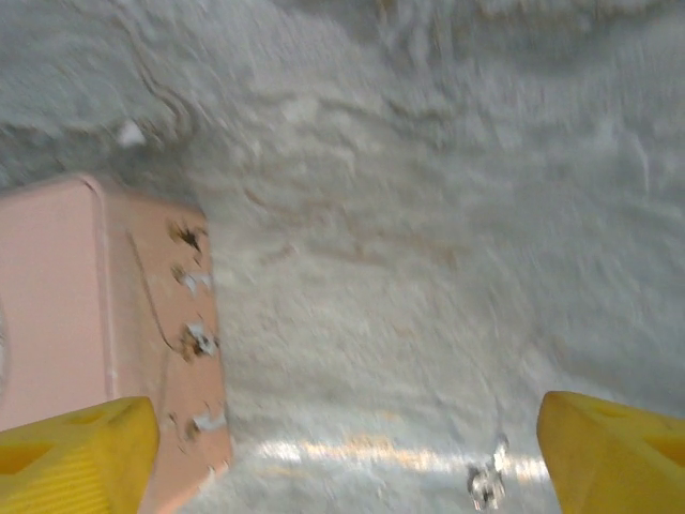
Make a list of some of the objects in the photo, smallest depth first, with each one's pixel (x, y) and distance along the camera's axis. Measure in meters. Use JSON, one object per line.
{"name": "pink metal box", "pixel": [106, 292], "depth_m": 0.191}
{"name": "small silver metal object", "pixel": [486, 488], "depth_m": 0.216}
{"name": "small white scrap", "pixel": [130, 135], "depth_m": 0.302}

